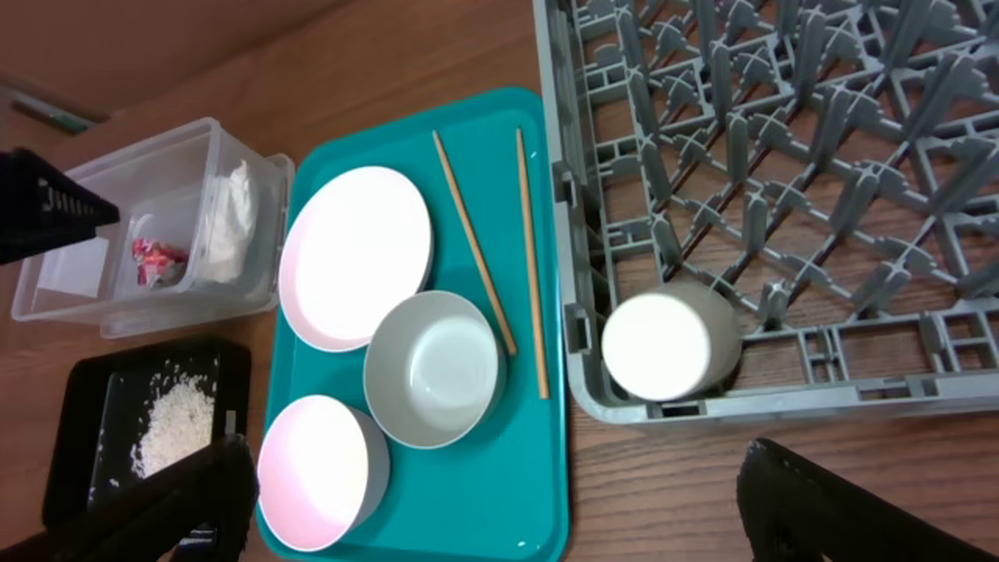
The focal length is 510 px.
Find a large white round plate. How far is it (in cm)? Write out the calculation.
Position in the image: (355, 258)
Endpoints: (289, 322), (417, 190)
Apparent size = sqrt((417 - 289)^2 + (322 - 190)^2) = 184 px
True size ≈ 18.5 cm
Distance from the camera = focal length * true size / apparent size = 510 * 18.5 / 184 = 51.3 cm
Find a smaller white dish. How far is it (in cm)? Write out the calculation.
Position in the image: (434, 364)
Endpoints: (371, 415), (489, 327)
Apparent size = sqrt((489 - 371)^2 + (415 - 327)^2) = 147 px
True size ≈ 11.6 cm
Distance from the camera = focal length * true size / apparent size = 510 * 11.6 / 147 = 40.2 cm
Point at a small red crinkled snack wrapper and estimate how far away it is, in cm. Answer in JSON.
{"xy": [161, 259], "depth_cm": 60.2}
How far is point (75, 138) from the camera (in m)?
0.859
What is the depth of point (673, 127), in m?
0.386
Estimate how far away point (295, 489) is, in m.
0.442
